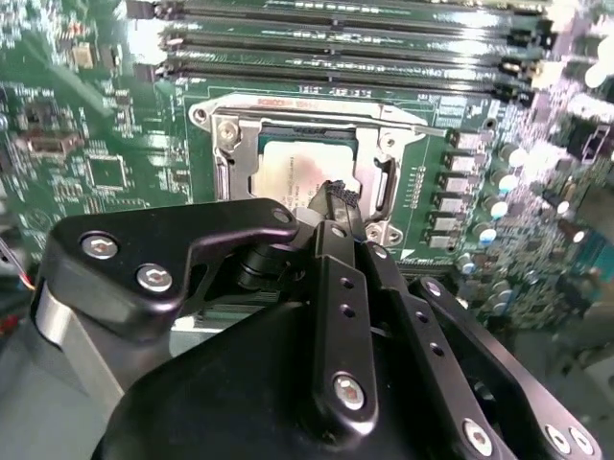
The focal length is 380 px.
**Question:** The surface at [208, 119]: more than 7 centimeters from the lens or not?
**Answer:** yes

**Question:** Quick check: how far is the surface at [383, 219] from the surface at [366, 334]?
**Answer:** 11.0 centimeters

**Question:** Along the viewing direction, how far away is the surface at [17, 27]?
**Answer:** 14.4 centimeters

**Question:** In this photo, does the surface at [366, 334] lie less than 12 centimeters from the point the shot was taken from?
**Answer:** yes

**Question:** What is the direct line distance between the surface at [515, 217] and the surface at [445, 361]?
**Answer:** 13.4 centimeters

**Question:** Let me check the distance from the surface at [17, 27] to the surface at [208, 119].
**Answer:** 7.7 centimeters

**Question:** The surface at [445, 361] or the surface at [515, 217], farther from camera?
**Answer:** the surface at [515, 217]

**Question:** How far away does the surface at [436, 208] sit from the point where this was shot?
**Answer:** 18.6 centimeters

